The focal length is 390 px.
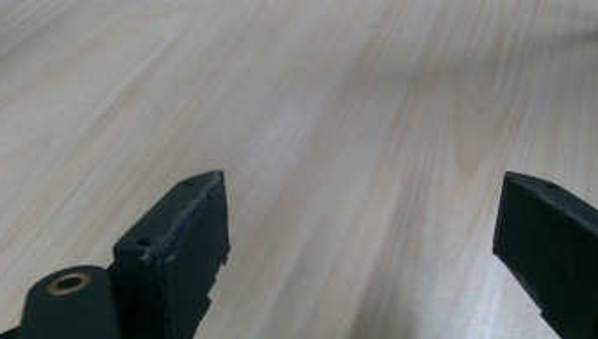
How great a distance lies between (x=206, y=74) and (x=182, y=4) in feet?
0.18

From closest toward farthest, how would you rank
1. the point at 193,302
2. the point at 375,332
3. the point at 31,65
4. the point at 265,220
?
the point at 193,302 < the point at 375,332 < the point at 265,220 < the point at 31,65

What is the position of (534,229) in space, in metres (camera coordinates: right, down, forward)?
(0.052, 0.013, 0.082)

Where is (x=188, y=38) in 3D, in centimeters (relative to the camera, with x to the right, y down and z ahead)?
(-5.7, -6.8, 20.4)

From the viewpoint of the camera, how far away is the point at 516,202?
3.46 inches

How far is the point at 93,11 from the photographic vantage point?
0.705 feet

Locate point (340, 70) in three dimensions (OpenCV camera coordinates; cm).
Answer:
(2.1, -4.9, 19.2)

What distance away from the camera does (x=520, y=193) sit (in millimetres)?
86

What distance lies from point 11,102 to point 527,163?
230 millimetres

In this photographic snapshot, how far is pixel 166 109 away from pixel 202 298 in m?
0.12

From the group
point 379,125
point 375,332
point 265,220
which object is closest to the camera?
point 375,332

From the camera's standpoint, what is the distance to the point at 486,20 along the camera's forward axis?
8.44 inches

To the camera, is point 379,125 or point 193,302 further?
point 379,125

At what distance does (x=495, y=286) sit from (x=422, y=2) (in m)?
0.17

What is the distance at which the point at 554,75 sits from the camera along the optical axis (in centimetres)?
19.2

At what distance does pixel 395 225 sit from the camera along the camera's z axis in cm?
14.8

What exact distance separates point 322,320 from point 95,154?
4.47 inches

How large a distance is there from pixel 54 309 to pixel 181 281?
0.065ft

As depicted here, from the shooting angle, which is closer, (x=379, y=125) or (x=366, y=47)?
(x=379, y=125)

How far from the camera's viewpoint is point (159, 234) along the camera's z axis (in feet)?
0.23

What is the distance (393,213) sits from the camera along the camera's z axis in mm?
150

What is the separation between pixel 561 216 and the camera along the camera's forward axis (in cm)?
7.4

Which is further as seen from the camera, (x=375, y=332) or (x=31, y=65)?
(x=31, y=65)
